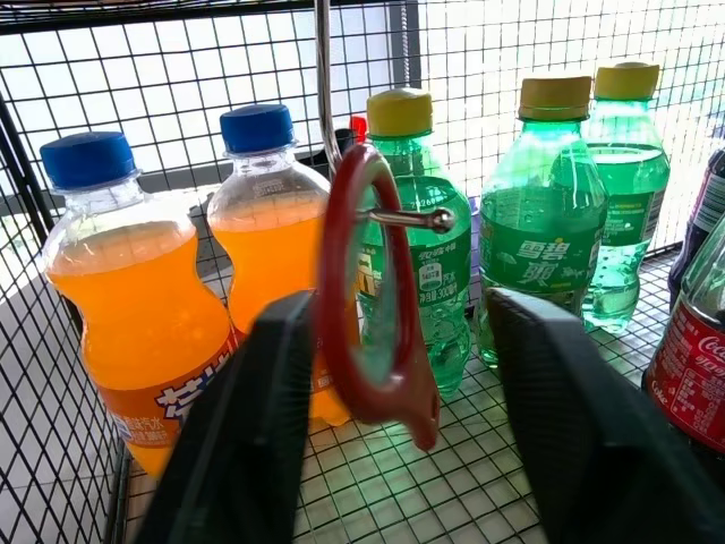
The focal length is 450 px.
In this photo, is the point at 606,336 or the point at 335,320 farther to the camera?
the point at 606,336

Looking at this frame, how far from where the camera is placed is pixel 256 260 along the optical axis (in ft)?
0.631

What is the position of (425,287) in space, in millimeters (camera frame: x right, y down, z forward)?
(30, 8, 222)

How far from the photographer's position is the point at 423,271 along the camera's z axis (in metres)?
0.217

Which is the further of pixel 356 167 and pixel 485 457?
pixel 485 457

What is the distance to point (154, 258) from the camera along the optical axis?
6.65 inches

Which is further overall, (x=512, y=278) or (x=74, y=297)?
(x=512, y=278)

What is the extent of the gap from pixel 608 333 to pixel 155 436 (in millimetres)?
293

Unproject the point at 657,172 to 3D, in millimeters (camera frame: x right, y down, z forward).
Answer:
(170, -57, 258)

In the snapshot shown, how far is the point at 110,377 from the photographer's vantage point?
17.9 cm

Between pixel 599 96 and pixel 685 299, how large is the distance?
147 mm

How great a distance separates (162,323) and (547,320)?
0.149 metres

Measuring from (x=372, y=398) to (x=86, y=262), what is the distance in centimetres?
13.0

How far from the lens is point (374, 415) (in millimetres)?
83

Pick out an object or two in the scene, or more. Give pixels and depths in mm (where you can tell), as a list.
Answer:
- red bottle opener (374, 306)
- metal hook (412, 219): 91 mm

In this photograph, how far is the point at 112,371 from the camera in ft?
0.584

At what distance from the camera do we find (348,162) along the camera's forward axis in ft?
0.277

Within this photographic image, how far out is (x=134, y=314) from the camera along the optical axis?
0.563ft
